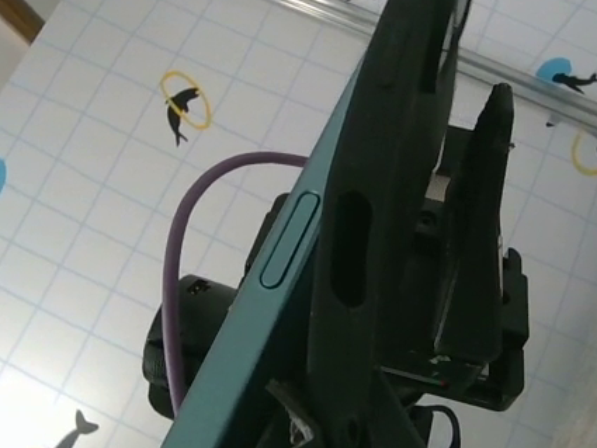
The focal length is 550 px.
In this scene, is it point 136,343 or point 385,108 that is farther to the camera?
point 136,343

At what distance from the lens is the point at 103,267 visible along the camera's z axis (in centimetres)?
82.5

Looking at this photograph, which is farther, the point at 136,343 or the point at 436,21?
the point at 136,343

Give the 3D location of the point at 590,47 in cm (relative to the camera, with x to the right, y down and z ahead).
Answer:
(38.7, -23.4, 68.9)

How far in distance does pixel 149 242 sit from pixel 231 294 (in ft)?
1.916

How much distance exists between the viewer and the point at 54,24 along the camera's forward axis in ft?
2.940

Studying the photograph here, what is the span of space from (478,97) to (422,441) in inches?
33.24

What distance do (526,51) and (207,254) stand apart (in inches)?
21.65

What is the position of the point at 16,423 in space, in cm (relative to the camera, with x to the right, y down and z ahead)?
(-38.7, 27.3, 79.5)

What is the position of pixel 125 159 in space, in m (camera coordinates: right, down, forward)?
(-0.264, -0.100, 0.851)

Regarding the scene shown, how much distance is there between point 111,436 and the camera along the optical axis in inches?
30.85

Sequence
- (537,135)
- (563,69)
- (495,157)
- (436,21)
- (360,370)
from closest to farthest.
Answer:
(360,370)
(436,21)
(495,157)
(563,69)
(537,135)

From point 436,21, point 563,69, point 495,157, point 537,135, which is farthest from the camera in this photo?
point 537,135

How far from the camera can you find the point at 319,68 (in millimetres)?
861

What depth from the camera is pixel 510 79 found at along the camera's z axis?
2.661ft

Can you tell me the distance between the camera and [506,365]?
0.586 ft

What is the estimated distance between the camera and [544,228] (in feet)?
2.611

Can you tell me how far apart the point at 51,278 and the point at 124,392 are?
0.197 metres

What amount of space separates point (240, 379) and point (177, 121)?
812mm

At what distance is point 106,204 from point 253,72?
0.304 m

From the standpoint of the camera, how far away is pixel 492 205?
14.1cm

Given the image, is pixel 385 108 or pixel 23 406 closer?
pixel 385 108

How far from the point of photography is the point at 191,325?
260mm
